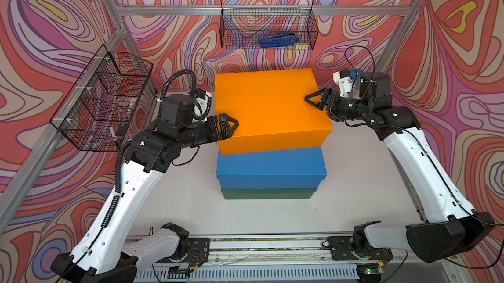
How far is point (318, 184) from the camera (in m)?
0.748
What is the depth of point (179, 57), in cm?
110.4
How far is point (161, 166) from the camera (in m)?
0.436
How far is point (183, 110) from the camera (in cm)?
47.5
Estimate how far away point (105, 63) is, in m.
0.810
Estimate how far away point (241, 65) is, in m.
1.150
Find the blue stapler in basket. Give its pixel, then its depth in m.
(291, 39), 0.879 m
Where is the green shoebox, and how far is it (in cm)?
(229, 193), 80.3 cm
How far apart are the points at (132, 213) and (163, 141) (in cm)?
13.9
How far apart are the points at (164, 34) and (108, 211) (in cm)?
83.1
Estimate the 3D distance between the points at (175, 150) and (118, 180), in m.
0.109
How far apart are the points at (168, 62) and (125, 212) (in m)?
0.871
